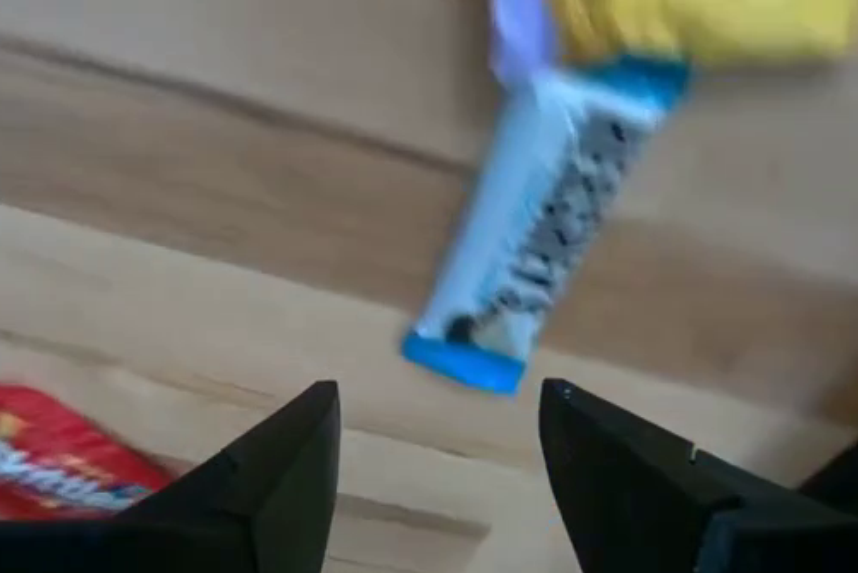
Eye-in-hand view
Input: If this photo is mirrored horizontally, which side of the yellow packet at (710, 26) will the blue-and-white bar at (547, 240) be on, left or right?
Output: right
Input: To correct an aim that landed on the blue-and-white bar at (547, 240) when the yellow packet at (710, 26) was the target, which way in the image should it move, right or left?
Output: right
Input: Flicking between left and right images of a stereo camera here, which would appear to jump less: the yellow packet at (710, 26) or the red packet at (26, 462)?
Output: the red packet
